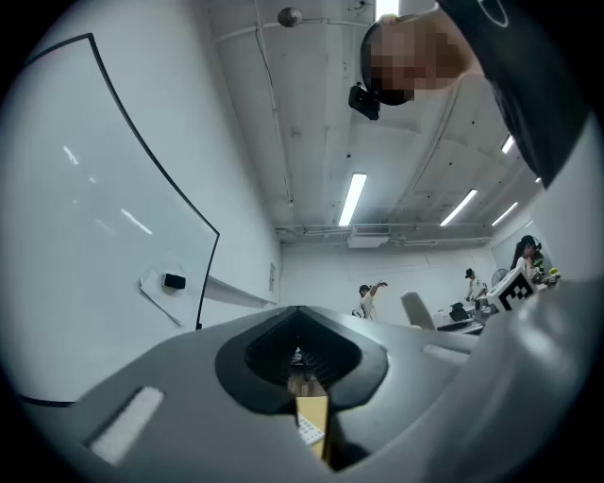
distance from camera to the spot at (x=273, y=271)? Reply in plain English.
About 297 centimetres from the camera.
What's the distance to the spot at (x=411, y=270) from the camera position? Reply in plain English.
About 337 centimetres from the camera.
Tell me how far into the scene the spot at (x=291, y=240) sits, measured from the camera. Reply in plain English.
The depth is 381 centimetres.
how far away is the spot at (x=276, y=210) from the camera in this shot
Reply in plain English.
Around 283 centimetres.
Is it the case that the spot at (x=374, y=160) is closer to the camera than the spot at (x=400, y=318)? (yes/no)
yes
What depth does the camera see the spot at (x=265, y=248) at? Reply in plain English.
Somewhere near 251 centimetres.
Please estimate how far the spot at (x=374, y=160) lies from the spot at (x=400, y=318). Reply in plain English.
The distance is about 360 centimetres.
